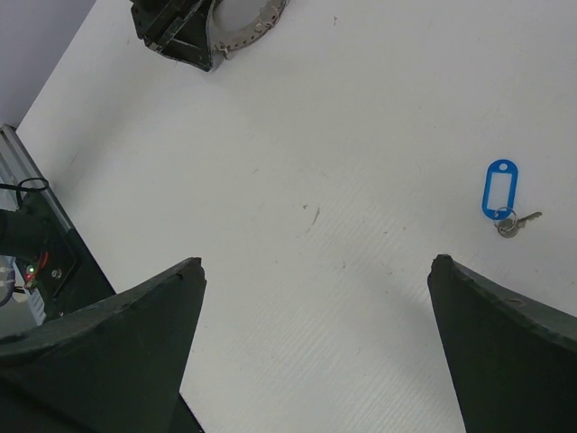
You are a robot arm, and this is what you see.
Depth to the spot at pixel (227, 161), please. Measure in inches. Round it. about 18 in
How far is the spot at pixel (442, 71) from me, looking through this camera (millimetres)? about 339 mm
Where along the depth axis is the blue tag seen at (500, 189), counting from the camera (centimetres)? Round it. about 29 cm
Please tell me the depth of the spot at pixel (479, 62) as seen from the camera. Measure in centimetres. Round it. about 32 cm
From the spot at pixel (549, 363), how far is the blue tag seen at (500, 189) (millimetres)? about 256 mm
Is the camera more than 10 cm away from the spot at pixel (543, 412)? nope
